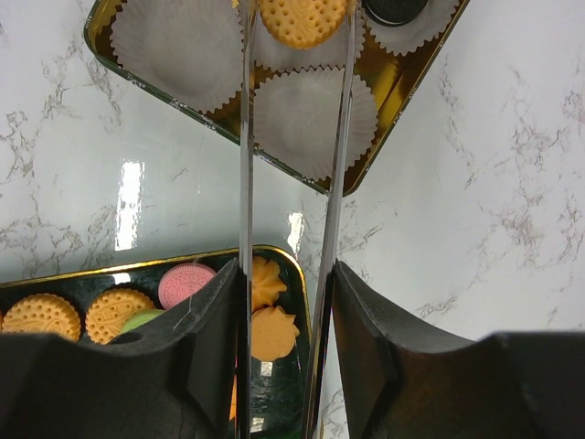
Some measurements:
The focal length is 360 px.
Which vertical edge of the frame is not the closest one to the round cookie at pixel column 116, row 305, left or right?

right

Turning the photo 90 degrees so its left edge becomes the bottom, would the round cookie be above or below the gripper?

below

